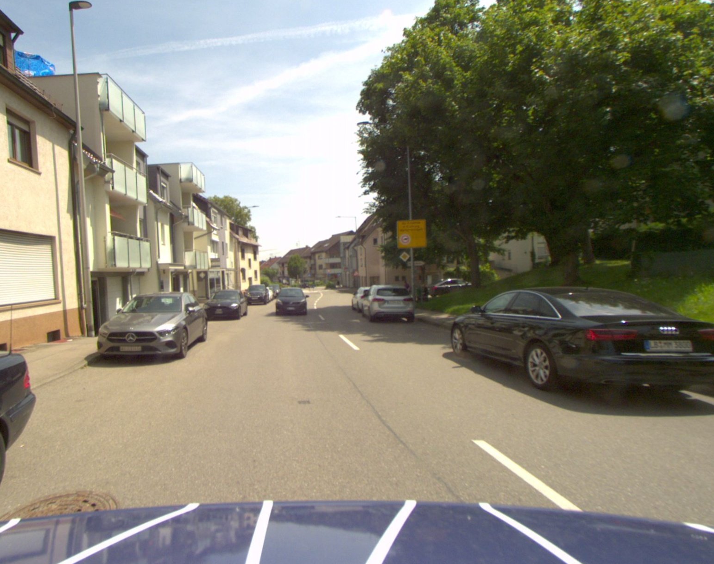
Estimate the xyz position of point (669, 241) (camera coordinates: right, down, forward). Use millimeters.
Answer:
(15078, -1990, 25134)

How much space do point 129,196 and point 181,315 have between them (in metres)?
8.77

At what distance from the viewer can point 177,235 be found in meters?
25.2

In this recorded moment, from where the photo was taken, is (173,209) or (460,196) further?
(460,196)

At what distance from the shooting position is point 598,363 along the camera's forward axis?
5761mm

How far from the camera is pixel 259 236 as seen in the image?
224 ft

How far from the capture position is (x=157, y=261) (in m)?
19.6

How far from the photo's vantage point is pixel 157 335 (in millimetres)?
7713

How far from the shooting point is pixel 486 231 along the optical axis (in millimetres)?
31364

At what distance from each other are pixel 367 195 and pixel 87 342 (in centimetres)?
2151

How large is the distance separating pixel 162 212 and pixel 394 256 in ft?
109

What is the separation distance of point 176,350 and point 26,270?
5.32 metres

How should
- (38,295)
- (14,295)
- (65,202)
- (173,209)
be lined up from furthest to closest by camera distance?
(173,209)
(65,202)
(38,295)
(14,295)

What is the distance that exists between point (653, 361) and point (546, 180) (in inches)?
448

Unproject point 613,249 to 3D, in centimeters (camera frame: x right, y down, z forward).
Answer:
(1527, -196, 3031)

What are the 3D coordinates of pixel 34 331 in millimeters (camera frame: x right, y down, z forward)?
(-8414, 1293, 9490)

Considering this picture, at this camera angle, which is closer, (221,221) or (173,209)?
(173,209)

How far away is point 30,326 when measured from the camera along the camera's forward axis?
929 cm

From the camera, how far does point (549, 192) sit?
1619cm

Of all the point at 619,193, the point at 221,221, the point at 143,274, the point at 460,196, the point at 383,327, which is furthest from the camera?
the point at 221,221

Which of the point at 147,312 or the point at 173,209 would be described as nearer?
the point at 147,312

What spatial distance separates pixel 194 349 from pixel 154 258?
11.2m

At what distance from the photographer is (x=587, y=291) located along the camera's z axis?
61.8ft
